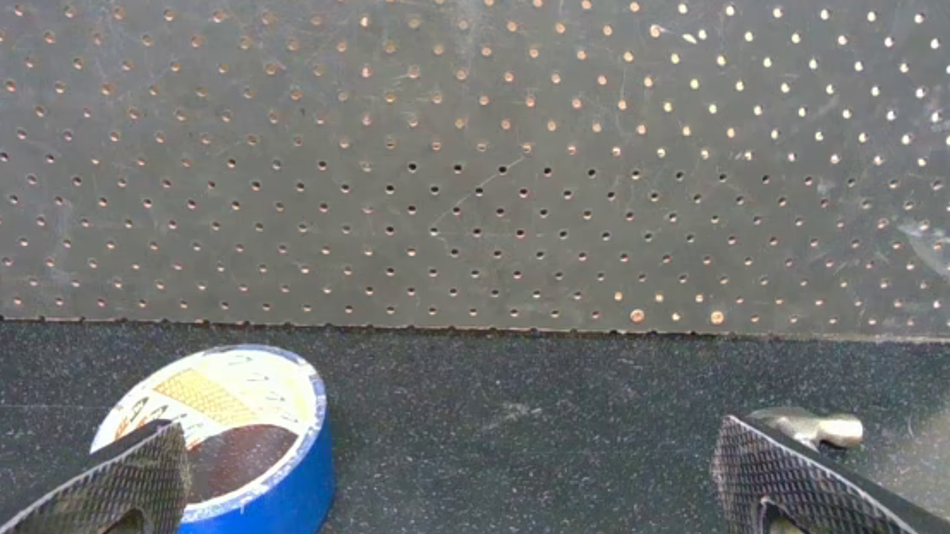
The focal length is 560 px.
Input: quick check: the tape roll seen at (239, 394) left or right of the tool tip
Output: left
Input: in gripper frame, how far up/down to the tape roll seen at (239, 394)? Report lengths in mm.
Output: 117 millimetres down
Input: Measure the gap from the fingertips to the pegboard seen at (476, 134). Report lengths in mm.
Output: approx. 234 millimetres
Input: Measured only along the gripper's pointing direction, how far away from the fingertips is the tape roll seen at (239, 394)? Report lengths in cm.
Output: approx. 13.5 centimetres
